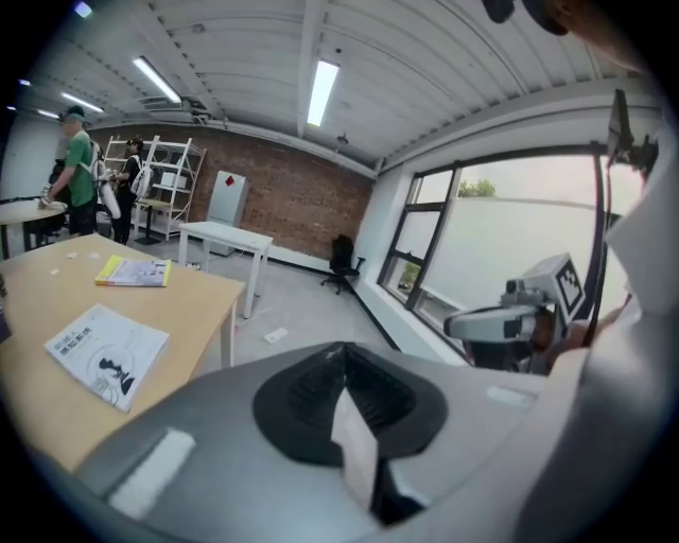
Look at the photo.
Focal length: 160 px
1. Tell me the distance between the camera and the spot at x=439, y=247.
1.84 m
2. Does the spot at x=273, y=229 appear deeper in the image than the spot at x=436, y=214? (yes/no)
yes
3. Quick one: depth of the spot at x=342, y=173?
3.24 m
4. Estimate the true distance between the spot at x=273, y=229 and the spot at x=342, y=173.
1.93 m
